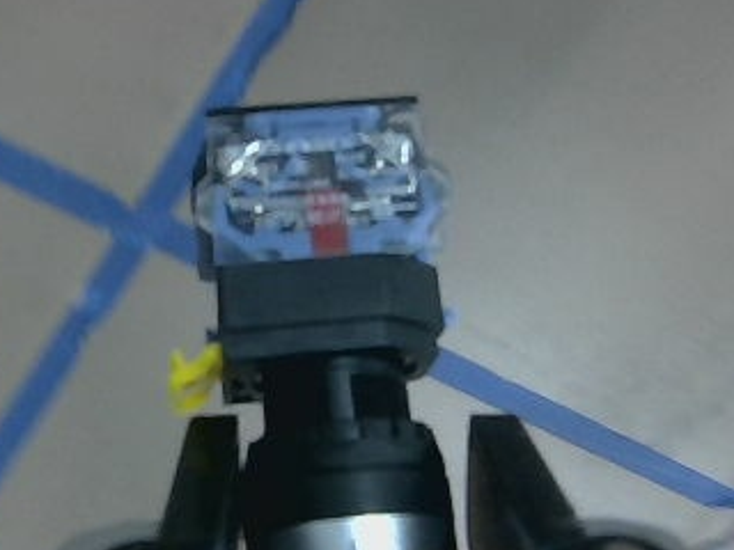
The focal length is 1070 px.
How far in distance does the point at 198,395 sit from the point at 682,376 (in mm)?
235

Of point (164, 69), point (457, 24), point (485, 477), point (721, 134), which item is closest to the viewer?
point (485, 477)

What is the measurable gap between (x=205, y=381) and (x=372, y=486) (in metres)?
0.03

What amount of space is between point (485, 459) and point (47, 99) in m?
0.14

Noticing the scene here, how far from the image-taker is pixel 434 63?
0.27 metres

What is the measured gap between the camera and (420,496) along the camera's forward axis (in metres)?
0.14

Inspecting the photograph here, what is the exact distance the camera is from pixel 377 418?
5.65 inches

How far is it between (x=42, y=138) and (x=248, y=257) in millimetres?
114

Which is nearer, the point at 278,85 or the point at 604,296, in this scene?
the point at 278,85

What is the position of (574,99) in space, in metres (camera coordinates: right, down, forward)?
(0.055, -0.047, 0.292)

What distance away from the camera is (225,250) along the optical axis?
148 mm

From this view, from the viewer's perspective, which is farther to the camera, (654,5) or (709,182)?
(709,182)

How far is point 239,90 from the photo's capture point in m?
0.25

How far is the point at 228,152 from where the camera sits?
0.15 m

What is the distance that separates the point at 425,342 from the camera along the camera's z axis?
0.15 metres

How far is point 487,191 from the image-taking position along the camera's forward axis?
29.4 cm

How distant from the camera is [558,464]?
1.145 ft

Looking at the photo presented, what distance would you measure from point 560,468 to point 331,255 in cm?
22.1

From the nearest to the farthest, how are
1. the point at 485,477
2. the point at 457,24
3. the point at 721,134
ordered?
the point at 485,477 → the point at 457,24 → the point at 721,134

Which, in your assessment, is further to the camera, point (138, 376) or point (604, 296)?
point (604, 296)

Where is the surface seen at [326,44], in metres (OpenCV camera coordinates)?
(-0.010, -0.056, 0.258)

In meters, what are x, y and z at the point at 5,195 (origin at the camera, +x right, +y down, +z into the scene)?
(-0.084, -0.018, 0.243)

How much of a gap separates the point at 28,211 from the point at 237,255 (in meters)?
0.12
